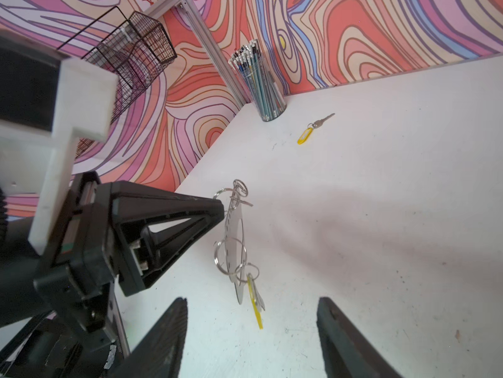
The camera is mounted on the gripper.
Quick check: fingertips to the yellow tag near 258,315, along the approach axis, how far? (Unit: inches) Still 4.8 inches.
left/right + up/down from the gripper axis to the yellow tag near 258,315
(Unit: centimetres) You'd move 1.5 centimetres right and 18.6 centimetres down.
